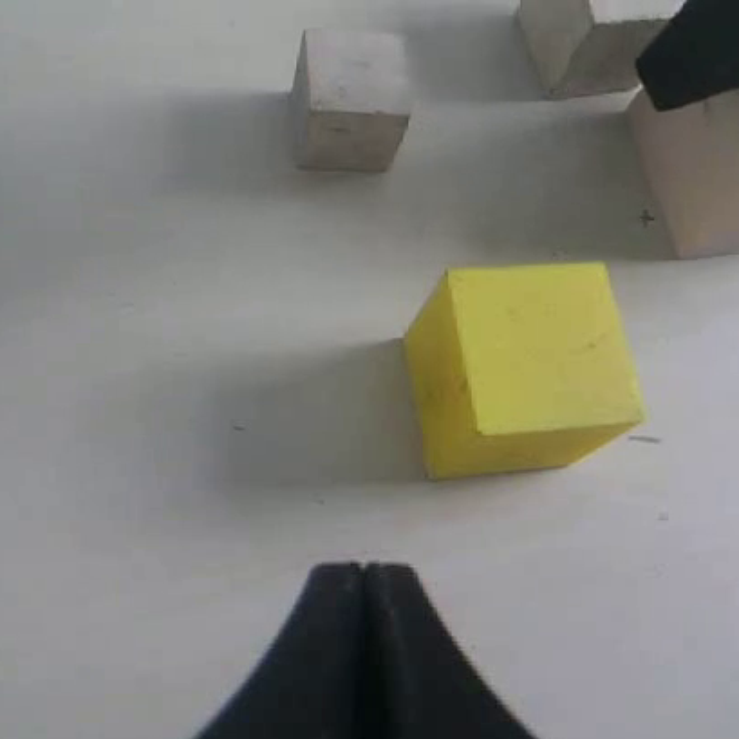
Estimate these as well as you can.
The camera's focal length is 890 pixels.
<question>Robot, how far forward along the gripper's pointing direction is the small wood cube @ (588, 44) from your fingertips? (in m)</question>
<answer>0.300 m.</answer>
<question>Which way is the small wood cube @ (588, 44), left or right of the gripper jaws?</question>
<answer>Right.</answer>
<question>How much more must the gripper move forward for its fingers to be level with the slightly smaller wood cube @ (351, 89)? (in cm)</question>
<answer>26.2 cm.</answer>
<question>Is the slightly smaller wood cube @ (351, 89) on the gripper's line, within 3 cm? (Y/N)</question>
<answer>N.</answer>
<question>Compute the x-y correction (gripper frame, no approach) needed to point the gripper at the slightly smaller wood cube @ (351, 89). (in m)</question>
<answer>0.006 m to the left, 0.061 m up.</answer>
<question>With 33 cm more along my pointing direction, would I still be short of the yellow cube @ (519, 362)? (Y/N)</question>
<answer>N.</answer>
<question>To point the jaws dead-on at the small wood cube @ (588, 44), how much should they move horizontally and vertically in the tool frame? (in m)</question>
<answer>0.093 m to the right, 0.077 m up.</answer>
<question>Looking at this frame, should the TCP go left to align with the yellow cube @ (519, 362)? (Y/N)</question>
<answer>N.</answer>
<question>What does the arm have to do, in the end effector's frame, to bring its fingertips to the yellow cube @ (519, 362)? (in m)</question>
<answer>0.050 m to the right, 0.021 m down, 0.176 m forward.</answer>
